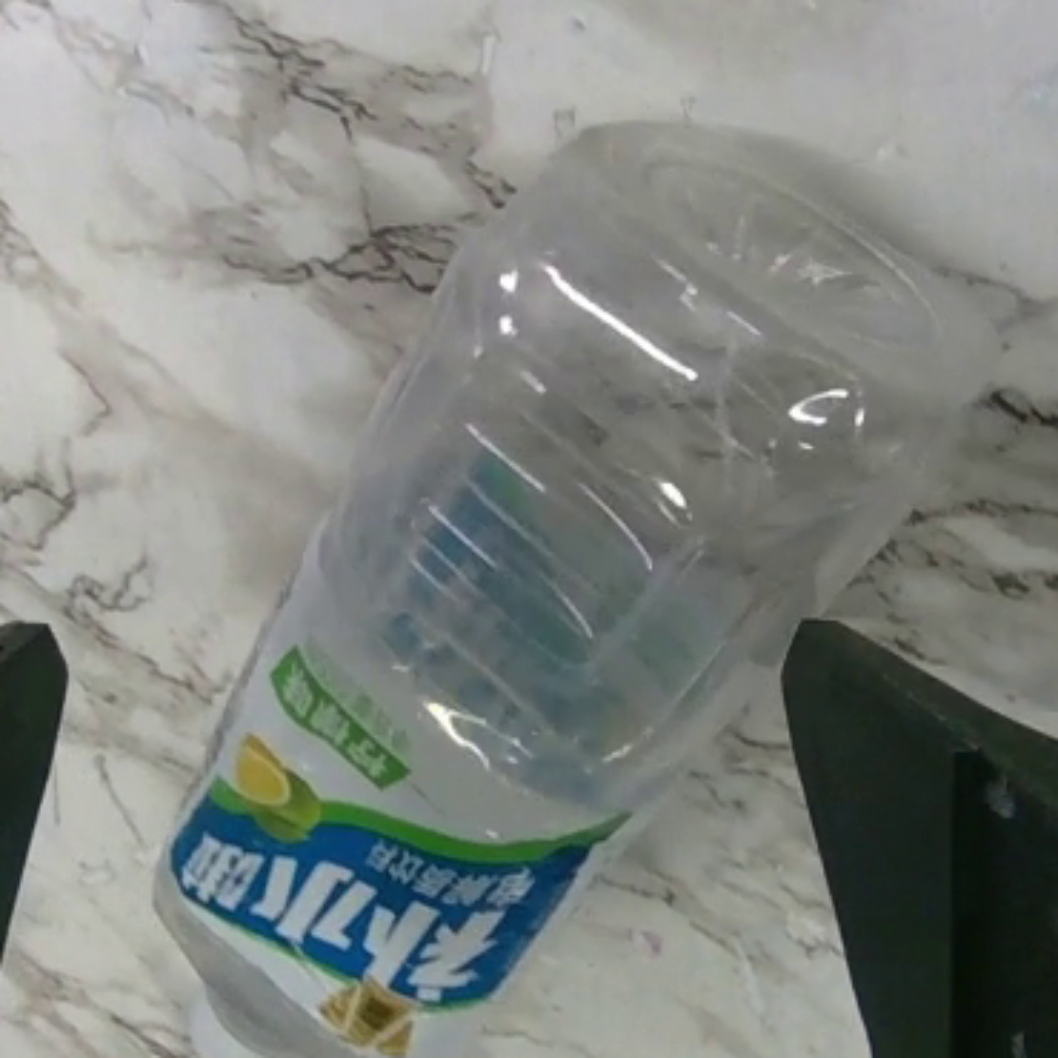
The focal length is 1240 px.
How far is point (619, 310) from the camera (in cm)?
16.0
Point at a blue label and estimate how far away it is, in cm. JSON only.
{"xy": [398, 905], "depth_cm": 17.9}
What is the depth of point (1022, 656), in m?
0.187
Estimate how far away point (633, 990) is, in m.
0.247
